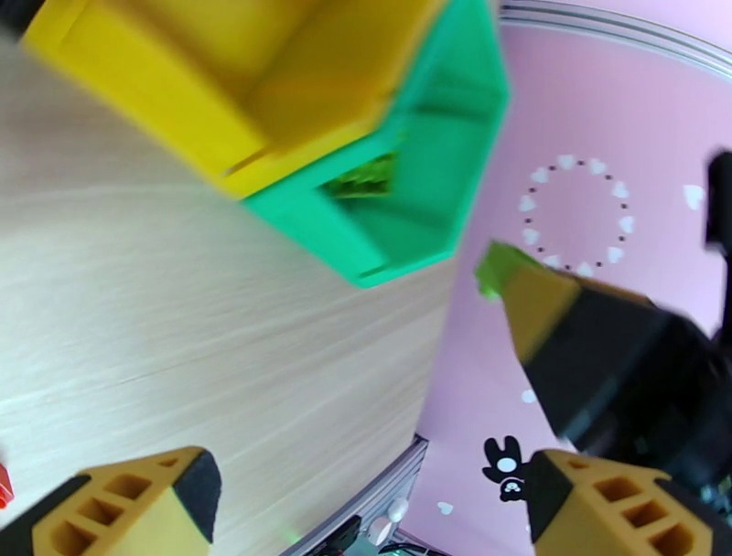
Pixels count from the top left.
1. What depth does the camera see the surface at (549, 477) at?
7.8 centimeters.
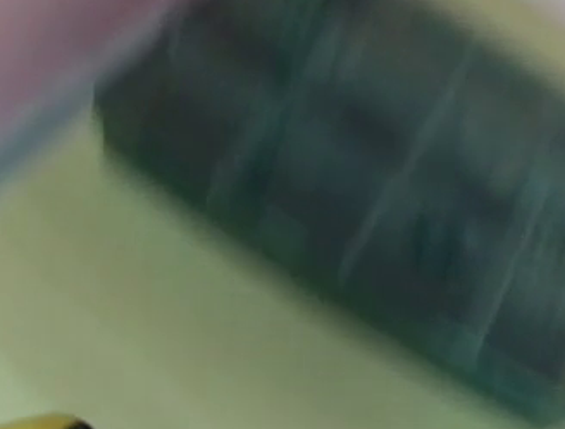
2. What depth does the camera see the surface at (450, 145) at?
37.9 centimeters.
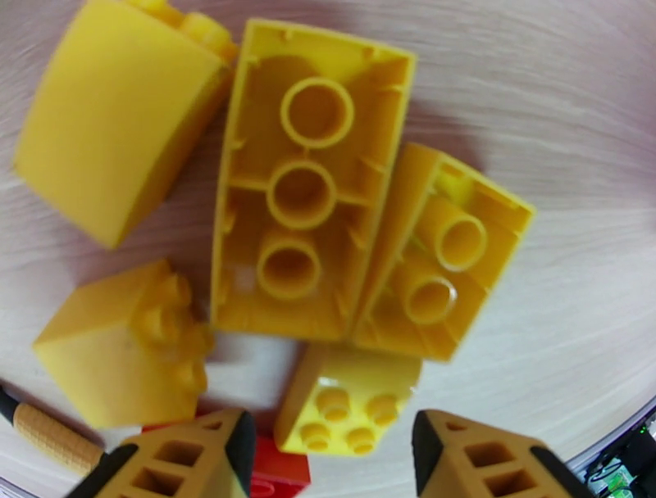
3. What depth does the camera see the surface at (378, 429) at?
9.8 centimeters.
